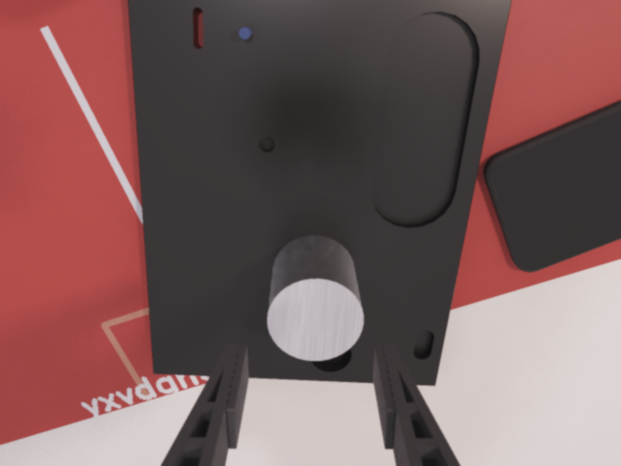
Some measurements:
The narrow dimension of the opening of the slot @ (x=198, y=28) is 0.4 centimeters.
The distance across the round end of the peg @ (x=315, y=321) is 4.2 centimeters.
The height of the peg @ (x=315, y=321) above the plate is 4.5 centimeters.
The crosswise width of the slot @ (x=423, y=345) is 1.0 centimeters.
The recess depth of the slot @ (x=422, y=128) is 0.5 centimeters.
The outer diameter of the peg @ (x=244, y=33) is 0.5 centimeters.
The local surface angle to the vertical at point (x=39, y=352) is 90°.
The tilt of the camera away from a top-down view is 24°.
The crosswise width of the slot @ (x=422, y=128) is 4.1 centimeters.
